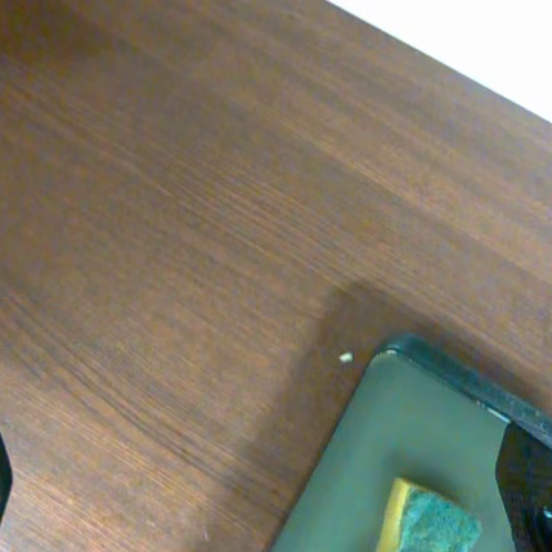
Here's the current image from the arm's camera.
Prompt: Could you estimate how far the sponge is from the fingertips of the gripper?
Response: approx. 0.284 metres

